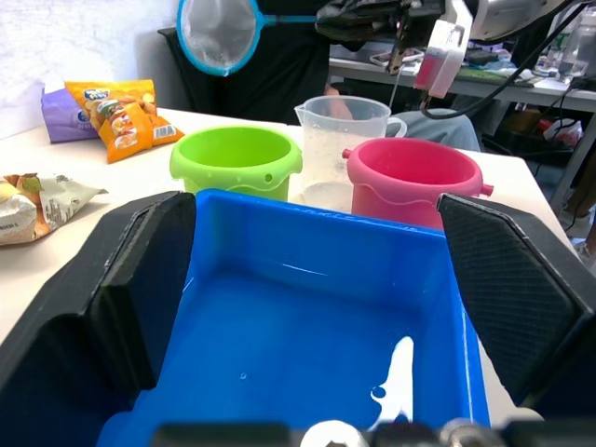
* **the spot at pixel x=52, y=183 distance from viewpoint (centimetres):** 34.4
* **the spot at pixel x=168, y=317 distance from viewpoint (centimetres):** 7.4
* **the spot at pixel x=27, y=64 distance from viewpoint (centimetres):** 57.3
* **the spot at pixel x=534, y=292 distance from viewpoint (centimetres):** 6.2
* **the spot at pixel x=139, y=46 distance from viewpoint (centimetres):** 78.2
* **the spot at pixel x=505, y=64 distance from viewpoint (centimetres):** 112.2
* **depth at the spot at pixel x=460, y=260 (centimetres):** 8.8
